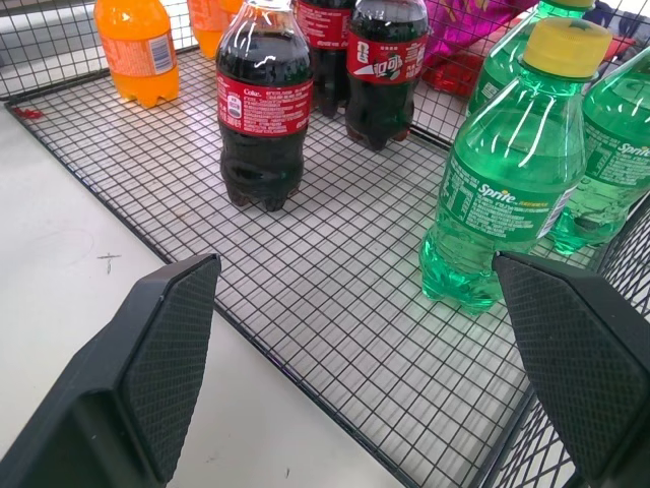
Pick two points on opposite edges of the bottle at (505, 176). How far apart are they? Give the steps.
Actual size ≈ 16.0 cm
Edge pixels: (431, 298), (598, 26)
Size in pixels = √((598 − 431)² + (298 − 26)²) = 319 px
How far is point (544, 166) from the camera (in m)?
0.180
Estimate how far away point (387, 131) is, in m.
0.357
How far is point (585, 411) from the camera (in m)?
0.069
